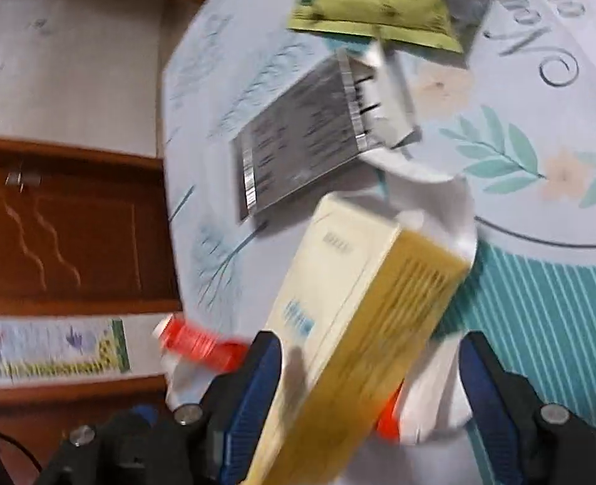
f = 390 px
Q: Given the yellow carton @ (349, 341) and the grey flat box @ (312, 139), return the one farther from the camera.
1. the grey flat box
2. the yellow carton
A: 1. the grey flat box
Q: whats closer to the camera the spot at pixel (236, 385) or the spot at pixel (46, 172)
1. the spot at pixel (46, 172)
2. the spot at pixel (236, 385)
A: 2. the spot at pixel (236, 385)
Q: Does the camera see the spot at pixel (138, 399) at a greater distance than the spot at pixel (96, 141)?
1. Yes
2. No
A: 2. No
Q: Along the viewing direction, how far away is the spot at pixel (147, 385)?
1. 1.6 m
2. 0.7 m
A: 1. 1.6 m
